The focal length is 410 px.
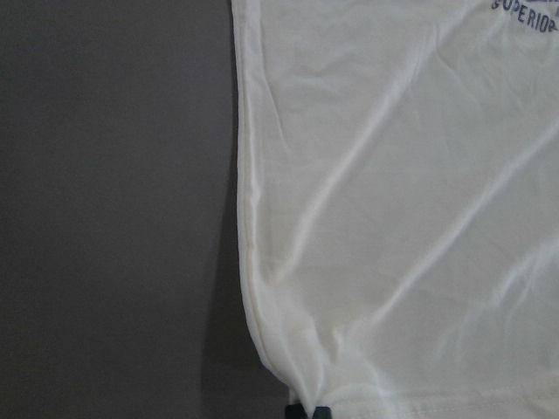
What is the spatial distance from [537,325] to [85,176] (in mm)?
245

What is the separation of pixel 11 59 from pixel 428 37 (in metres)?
0.211

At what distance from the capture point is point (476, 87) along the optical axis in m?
0.229

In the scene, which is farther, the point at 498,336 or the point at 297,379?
the point at 498,336

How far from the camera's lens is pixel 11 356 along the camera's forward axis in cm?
17.1

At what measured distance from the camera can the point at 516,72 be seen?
23.4 centimetres

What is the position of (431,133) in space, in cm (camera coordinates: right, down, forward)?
(8.3, -4.3, 22.2)

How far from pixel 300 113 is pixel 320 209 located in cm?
5.0

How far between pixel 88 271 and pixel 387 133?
16.2 centimetres

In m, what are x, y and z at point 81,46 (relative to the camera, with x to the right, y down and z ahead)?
(-0.094, -0.078, 0.192)

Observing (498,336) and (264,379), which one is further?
(498,336)

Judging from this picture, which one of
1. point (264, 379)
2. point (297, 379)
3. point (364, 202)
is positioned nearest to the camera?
point (297, 379)

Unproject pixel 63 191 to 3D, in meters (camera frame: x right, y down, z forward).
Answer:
(-0.097, -0.009, 0.183)

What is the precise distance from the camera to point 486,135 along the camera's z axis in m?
0.227

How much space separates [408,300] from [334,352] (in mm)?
48

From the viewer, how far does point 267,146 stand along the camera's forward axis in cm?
20.3

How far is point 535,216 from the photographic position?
22.3 centimetres

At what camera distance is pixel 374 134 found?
21.5 cm

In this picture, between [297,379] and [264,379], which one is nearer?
[297,379]

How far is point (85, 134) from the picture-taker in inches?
7.38

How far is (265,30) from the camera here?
21.0 cm

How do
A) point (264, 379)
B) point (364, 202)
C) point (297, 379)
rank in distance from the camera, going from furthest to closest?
point (364, 202) → point (264, 379) → point (297, 379)

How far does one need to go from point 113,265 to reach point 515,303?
207mm
